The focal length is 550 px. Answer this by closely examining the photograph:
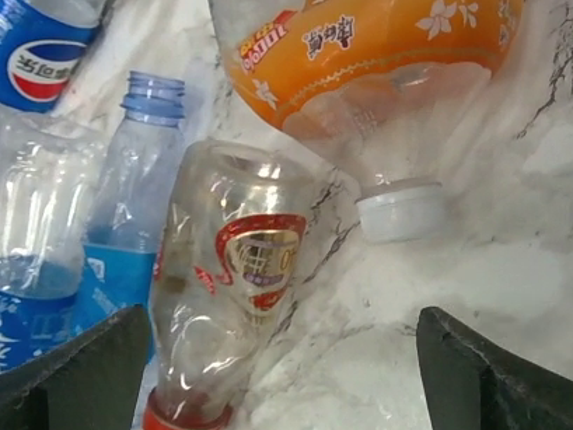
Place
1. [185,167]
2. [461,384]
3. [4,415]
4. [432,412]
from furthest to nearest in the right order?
[185,167] → [432,412] → [461,384] → [4,415]

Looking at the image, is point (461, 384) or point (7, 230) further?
point (7, 230)

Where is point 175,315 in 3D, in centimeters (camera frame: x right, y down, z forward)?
(-4.9, 4.5, 24.5)

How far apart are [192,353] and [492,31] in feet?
0.583

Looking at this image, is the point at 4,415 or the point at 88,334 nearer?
the point at 4,415

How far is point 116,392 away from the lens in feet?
0.410

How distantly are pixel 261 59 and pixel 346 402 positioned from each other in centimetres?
15.2

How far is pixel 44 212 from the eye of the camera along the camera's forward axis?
0.309 metres

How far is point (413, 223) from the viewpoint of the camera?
0.187m

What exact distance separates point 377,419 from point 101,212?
170 millimetres

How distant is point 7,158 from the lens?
0.303 metres

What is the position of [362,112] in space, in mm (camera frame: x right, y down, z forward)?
(25, -33, 181)

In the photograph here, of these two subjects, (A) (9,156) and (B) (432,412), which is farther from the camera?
(A) (9,156)

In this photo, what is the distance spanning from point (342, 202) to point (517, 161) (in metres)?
0.077

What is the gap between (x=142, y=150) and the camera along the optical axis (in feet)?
0.928

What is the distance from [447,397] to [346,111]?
0.328 ft

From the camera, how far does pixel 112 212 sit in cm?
28.3

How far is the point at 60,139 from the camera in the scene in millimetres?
311

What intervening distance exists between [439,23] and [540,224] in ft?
0.282

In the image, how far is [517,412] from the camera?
0.078 meters

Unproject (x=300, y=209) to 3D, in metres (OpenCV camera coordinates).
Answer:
(0.006, -0.002, 0.222)

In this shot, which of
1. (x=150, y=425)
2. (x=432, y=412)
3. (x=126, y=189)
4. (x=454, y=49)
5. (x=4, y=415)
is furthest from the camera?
(x=126, y=189)

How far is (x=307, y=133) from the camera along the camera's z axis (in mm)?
199
